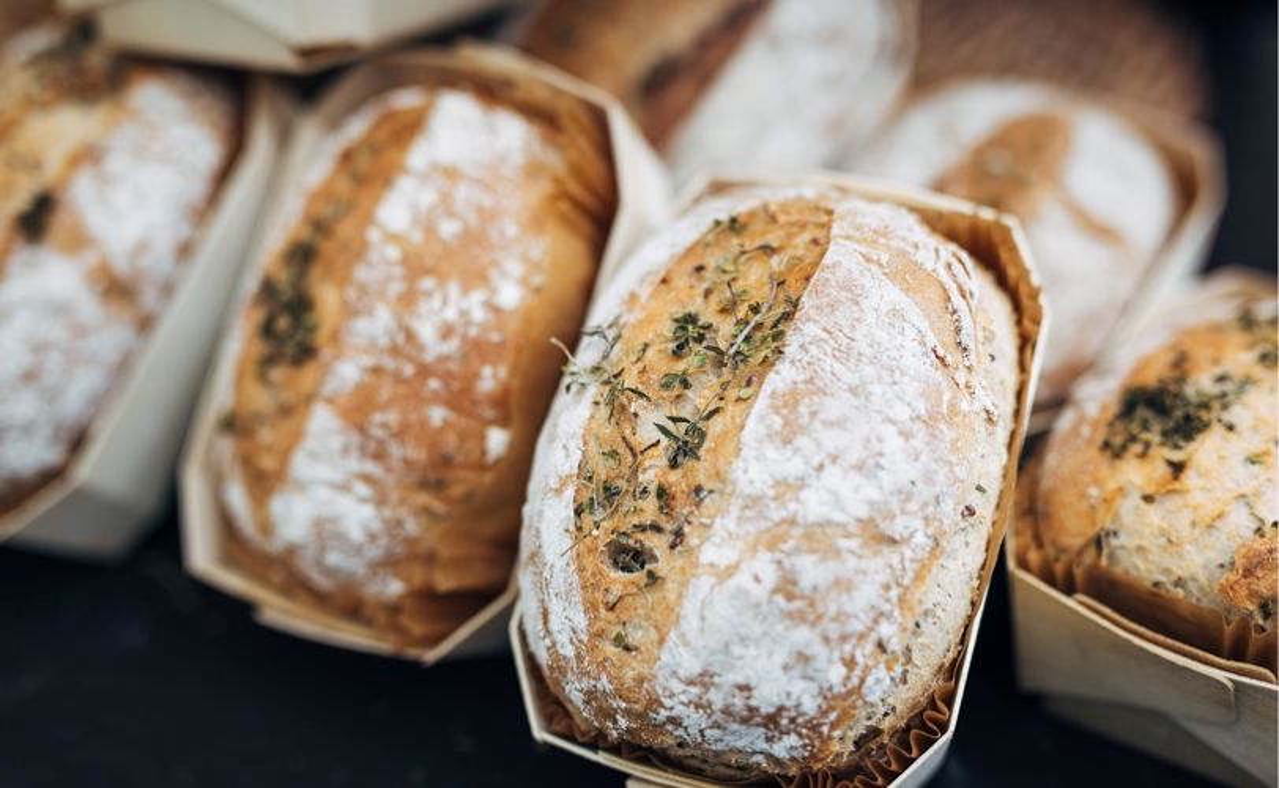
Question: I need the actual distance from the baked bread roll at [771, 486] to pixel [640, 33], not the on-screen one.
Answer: Looks like 0.208 m.

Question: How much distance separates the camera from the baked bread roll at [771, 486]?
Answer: 0.296 m.

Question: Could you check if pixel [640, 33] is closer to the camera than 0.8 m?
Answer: Yes

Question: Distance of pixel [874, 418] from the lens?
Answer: I'd estimate 0.299 m.

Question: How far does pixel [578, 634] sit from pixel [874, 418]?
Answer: approx 0.089 m

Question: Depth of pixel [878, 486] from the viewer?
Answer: It's roughly 0.295 m from the lens.

